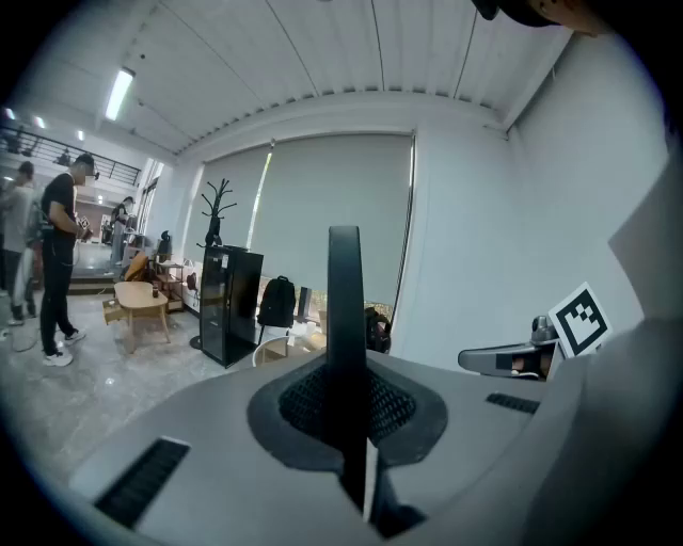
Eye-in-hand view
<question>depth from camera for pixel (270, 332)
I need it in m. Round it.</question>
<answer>That's 1.5 metres.</answer>
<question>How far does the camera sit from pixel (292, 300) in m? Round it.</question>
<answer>Close to 1.6 metres.</answer>
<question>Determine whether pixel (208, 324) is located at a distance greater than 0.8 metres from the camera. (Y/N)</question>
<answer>Y.</answer>
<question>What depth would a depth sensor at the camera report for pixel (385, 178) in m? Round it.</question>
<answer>The depth is 1.5 metres.</answer>
